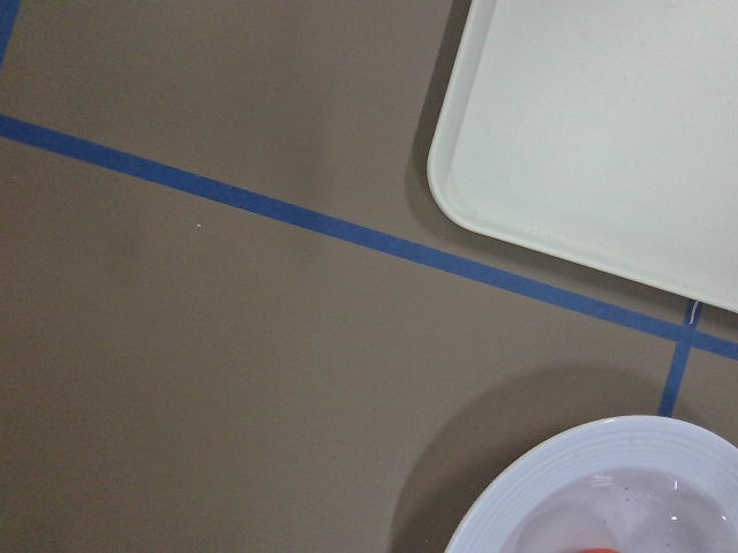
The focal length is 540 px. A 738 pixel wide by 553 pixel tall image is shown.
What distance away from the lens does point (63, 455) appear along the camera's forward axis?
0.863ft

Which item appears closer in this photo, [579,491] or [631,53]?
[579,491]

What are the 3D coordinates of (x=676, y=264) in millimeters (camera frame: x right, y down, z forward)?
(180, -9, 315)

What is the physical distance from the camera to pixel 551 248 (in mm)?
291

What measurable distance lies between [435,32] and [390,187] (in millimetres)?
87

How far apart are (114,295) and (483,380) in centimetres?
19.9

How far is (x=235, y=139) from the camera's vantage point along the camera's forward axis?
10.77 inches

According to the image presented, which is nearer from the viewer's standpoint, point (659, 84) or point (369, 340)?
point (369, 340)

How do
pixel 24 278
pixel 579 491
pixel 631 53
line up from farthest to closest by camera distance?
pixel 631 53 → pixel 579 491 → pixel 24 278

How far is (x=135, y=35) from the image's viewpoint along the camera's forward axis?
26.4 cm

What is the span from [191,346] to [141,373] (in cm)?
2.8

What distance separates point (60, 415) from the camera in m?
0.262

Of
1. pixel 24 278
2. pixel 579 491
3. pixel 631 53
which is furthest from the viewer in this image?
pixel 631 53

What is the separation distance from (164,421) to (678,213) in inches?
12.16

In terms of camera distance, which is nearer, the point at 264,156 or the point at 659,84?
the point at 264,156

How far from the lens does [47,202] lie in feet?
0.851

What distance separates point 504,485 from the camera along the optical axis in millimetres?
267

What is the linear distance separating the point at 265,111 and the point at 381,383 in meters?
0.155

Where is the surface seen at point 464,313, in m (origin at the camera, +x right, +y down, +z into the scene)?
(0.052, 0.019, 0.296)

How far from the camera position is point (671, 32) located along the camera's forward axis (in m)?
0.312

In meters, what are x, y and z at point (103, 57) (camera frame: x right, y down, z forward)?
(-0.130, -0.109, 0.262)

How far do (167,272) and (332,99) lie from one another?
0.403 feet

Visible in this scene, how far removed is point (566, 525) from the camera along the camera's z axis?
0.297 meters
